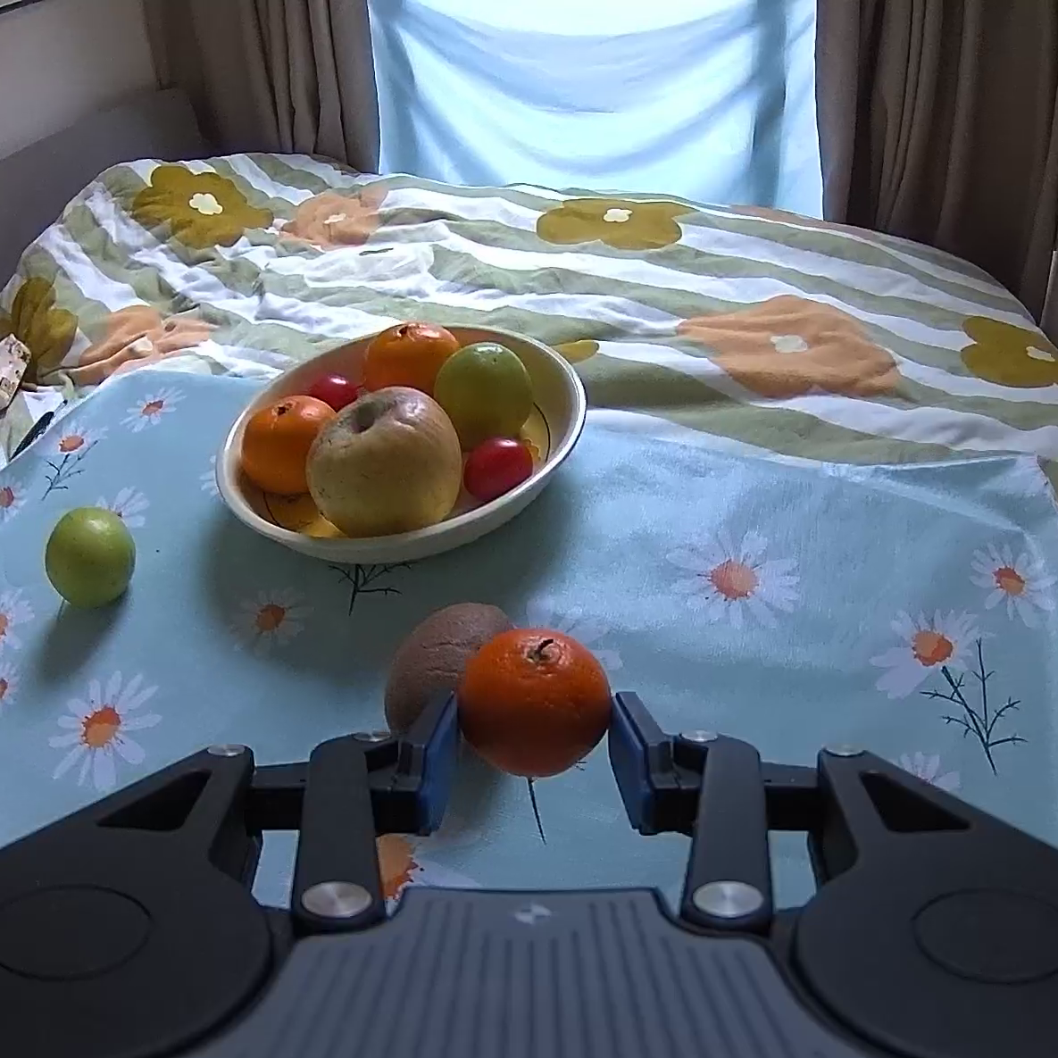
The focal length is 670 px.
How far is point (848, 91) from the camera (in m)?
0.992
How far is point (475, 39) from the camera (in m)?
1.267
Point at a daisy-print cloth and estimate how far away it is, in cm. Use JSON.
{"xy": [791, 606], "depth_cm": 28.0}
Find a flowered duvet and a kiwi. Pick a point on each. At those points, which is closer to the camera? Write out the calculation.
Flowered duvet: at (737, 324), depth ≈ 81.0 cm
Kiwi: at (429, 662), depth ≈ 23.3 cm
Comparison: 23.3 < 81.0
Closer: kiwi
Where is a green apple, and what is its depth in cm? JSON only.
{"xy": [92, 545], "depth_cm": 28.5}
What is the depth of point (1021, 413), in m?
0.620
